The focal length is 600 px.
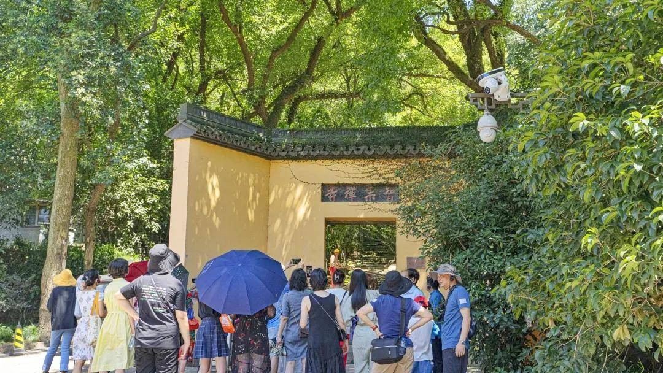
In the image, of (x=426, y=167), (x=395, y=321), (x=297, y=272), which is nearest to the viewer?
(x=395, y=321)

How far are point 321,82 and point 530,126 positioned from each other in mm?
13462

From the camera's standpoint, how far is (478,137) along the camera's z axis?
8.27 meters

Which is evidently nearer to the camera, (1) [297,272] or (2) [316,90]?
(1) [297,272]

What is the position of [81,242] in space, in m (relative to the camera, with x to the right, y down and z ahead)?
(-7.48, 1.68, 17.91)

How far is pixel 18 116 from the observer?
13414 mm

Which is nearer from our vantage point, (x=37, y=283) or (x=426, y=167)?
(x=426, y=167)

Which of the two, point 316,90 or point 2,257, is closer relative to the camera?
point 2,257

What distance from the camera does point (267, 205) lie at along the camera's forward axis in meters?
12.9

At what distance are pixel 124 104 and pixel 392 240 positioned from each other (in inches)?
360

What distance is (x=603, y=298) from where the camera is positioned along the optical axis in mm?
3775

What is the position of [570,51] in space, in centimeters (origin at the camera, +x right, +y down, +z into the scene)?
(173, -98, 432)

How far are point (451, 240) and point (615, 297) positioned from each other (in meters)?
3.90

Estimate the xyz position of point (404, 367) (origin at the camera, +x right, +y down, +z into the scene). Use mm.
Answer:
(624, 1557, 5125)

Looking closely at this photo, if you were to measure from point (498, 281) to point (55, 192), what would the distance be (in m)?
8.91

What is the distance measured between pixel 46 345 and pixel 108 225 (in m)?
4.48

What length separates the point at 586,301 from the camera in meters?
4.14

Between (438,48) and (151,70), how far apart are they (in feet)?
20.1

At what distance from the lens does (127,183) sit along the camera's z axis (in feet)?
46.6

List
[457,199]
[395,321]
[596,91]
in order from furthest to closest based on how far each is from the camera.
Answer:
[457,199], [395,321], [596,91]

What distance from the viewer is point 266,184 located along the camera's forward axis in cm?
1285

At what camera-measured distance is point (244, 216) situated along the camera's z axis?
39.8ft

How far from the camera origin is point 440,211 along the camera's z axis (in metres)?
7.63
